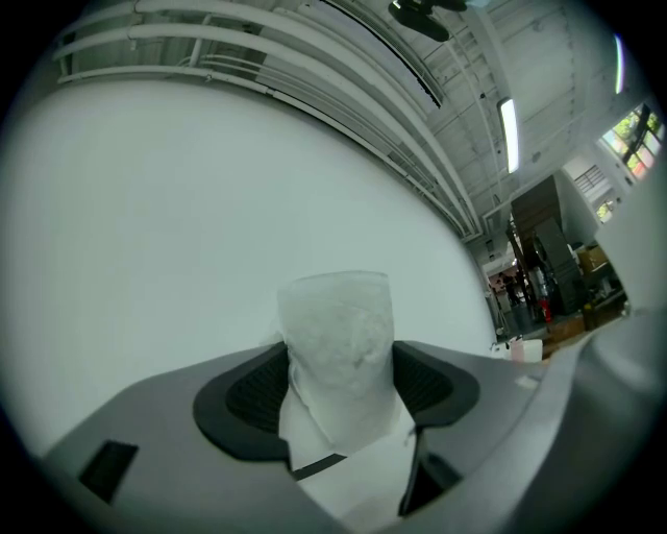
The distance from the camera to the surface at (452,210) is 2137mm.
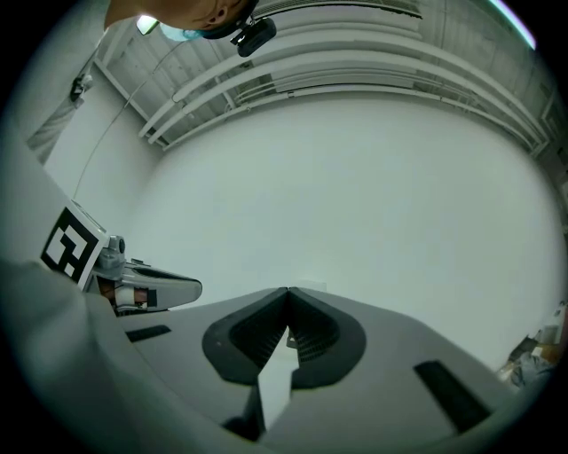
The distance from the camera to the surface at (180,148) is 1296mm.
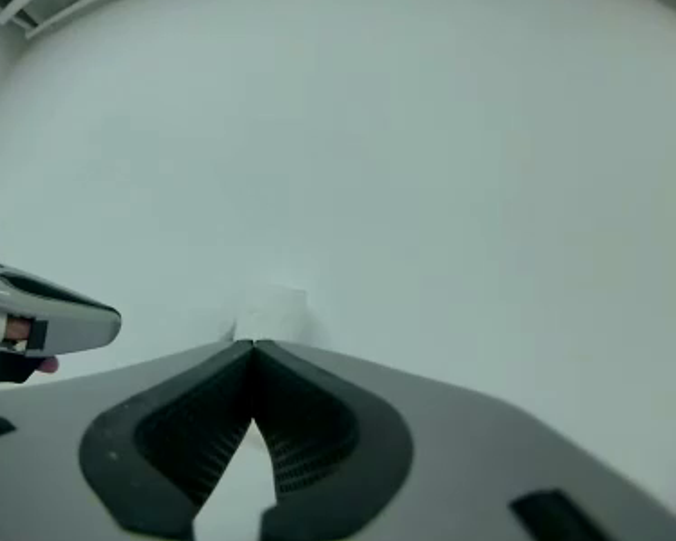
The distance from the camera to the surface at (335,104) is 508mm.
